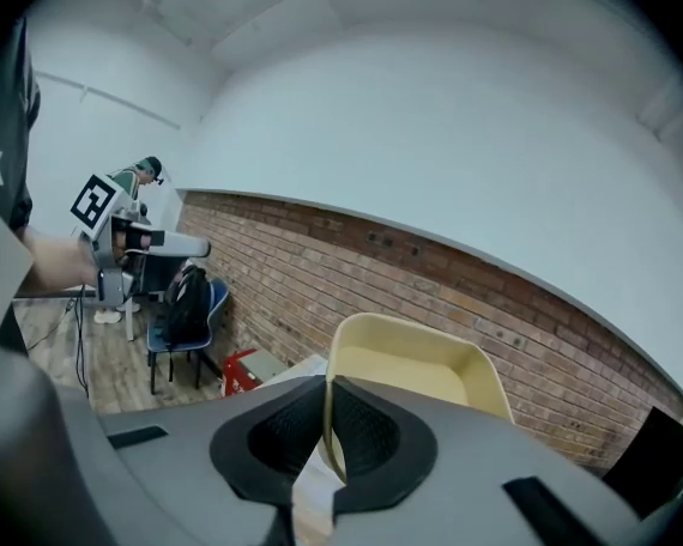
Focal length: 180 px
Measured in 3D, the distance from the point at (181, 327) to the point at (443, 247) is 152 cm.
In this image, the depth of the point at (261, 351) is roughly 97 cm.
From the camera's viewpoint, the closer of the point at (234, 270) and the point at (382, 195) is the point at (382, 195).
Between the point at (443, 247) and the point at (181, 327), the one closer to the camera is the point at (443, 247).
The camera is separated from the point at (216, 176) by 113 cm.
